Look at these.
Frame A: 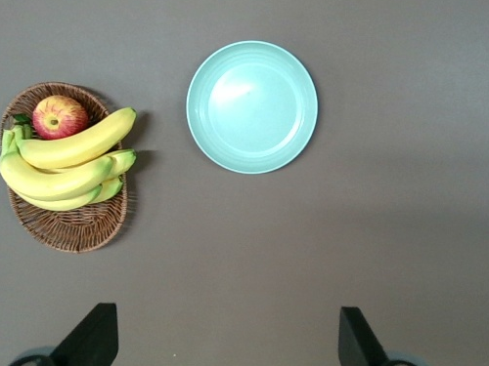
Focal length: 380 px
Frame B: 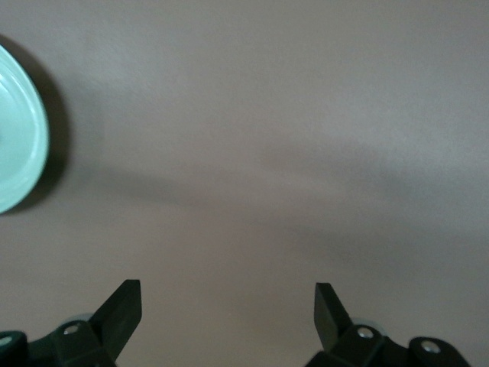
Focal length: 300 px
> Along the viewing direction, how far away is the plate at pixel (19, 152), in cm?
Approximately 31.2 cm.
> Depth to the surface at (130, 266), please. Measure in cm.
Approximately 35.0 cm.
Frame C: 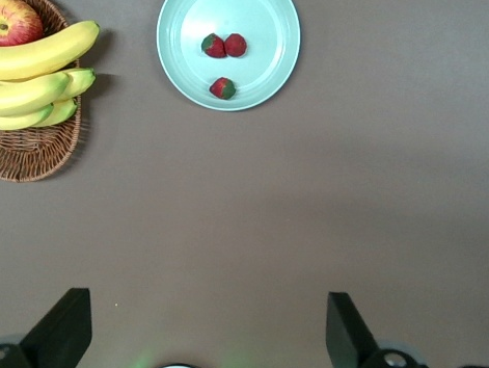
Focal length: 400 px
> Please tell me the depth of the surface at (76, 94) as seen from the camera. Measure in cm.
Approximately 53.1 cm.
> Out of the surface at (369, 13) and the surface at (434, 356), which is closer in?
The surface at (369, 13).
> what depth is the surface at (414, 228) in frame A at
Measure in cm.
Approximately 60.4 cm.
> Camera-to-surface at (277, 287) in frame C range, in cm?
Approximately 67.4 cm.
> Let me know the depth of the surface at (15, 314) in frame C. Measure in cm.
Approximately 69.0 cm.
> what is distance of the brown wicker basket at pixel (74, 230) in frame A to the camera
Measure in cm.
Approximately 65.4 cm.
